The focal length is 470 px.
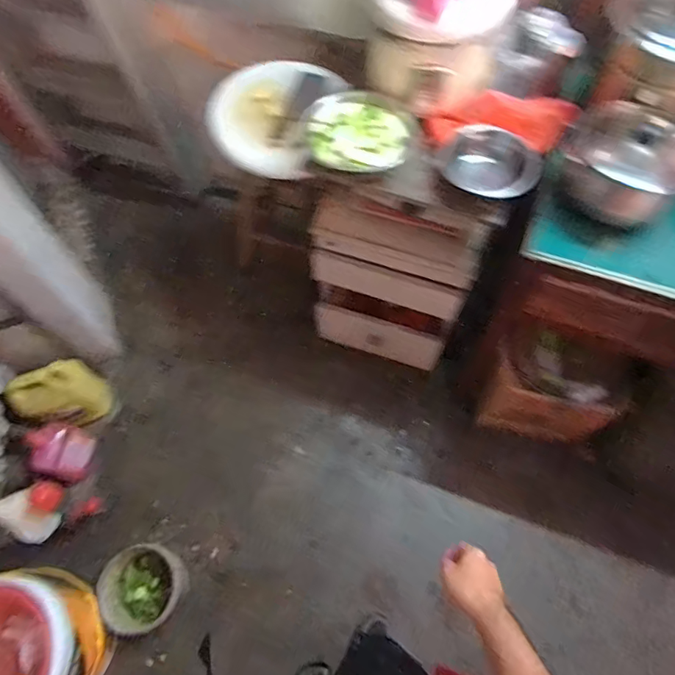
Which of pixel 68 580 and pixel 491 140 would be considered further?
pixel 68 580

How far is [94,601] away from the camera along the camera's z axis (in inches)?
47.89

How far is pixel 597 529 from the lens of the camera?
4.641 ft

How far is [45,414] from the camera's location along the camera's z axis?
141.2cm

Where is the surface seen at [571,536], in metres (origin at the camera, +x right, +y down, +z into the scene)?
(0.723, 0.614, 1.450)

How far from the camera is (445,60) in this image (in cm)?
96.3

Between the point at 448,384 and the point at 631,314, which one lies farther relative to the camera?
the point at 448,384

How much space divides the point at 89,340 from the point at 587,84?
159.4 centimetres

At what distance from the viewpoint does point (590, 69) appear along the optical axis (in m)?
1.030

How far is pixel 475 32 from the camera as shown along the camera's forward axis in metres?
0.929

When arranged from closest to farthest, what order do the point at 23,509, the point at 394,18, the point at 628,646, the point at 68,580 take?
the point at 394,18 < the point at 23,509 < the point at 68,580 < the point at 628,646

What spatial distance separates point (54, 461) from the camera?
1.346 metres

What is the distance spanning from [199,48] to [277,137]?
734 millimetres

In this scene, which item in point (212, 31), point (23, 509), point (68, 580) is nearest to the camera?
point (23, 509)

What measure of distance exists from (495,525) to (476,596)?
1048 mm

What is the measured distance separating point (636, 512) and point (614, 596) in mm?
257

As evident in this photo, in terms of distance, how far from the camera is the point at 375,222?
4.073 ft

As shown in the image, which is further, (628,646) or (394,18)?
(628,646)

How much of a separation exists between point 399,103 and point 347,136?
0.606ft

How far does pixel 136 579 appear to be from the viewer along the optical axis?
4.415 ft

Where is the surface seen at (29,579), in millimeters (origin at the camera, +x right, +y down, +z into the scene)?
(-760, 598, 1160)

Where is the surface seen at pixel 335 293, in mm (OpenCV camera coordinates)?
(-6, -144, 1545)

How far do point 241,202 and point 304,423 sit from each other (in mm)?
821
